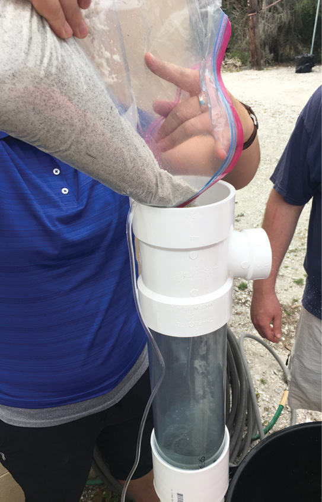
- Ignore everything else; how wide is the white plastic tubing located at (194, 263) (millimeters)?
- 176 mm
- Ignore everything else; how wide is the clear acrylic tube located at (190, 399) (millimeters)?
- 96 mm
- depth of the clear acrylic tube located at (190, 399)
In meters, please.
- 0.808 m
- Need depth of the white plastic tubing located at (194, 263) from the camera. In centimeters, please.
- 73.0 cm
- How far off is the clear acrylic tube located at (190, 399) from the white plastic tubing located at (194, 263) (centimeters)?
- 20.2 cm
